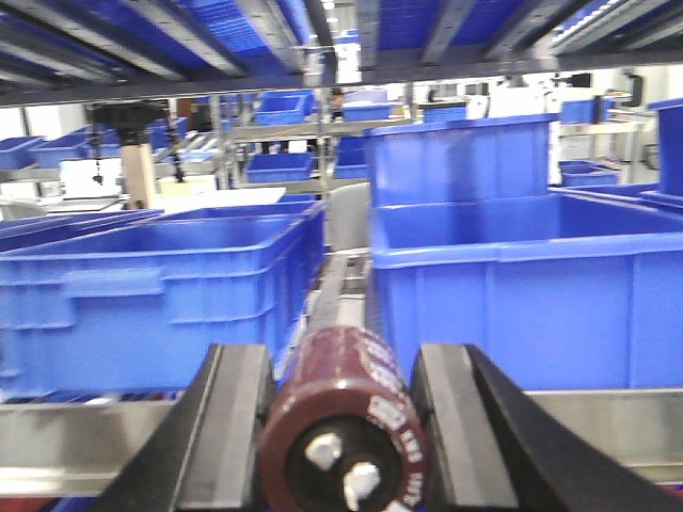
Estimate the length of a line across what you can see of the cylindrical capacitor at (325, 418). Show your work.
Real size ≈ 2.7 cm
Edge pixels: (268, 418), (417, 418)
Apparent size = 417 − 268 = 149 px
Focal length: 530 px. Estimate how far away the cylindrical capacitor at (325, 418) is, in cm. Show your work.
Depth = focal length × real size ÷ apparent size = 530 × 2.7 ÷ 149 = 9.6 cm
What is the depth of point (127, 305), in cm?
57.6
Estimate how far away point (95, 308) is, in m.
0.577
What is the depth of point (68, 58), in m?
0.983
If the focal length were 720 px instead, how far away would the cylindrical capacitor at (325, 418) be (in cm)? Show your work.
Depth = focal length × real size ÷ apparent size = 720 × 2.7 ÷ 149 = 13.0 cm
